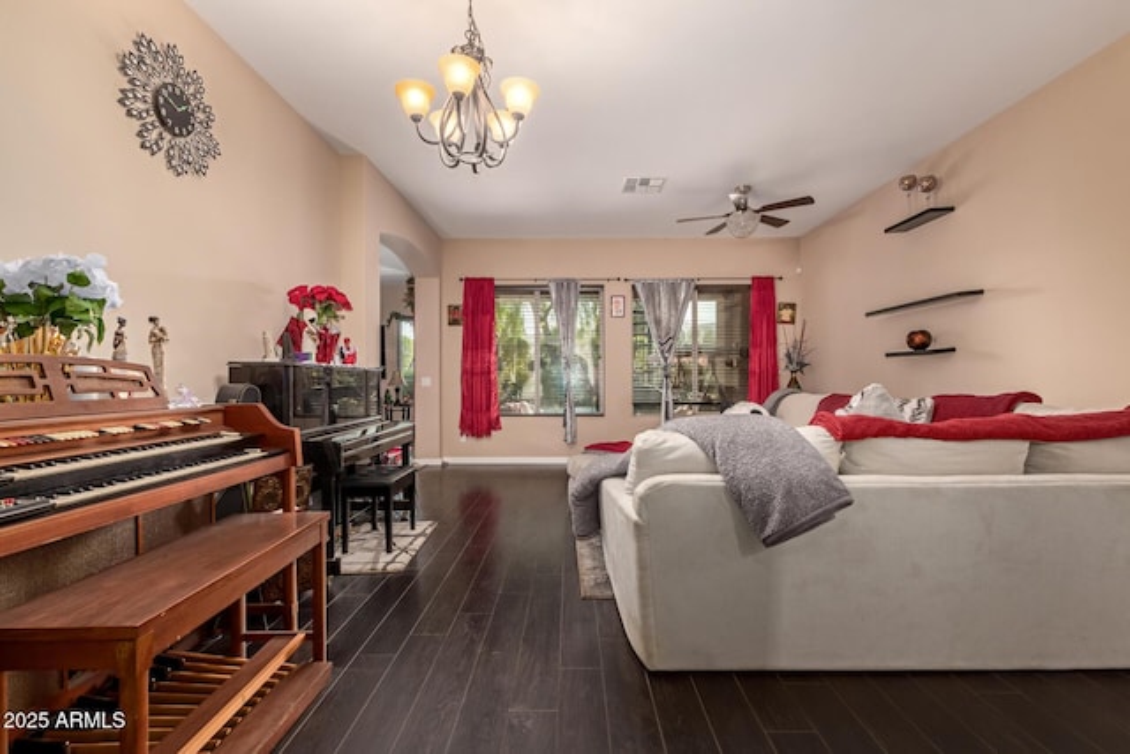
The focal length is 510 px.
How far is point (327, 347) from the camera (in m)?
3.175
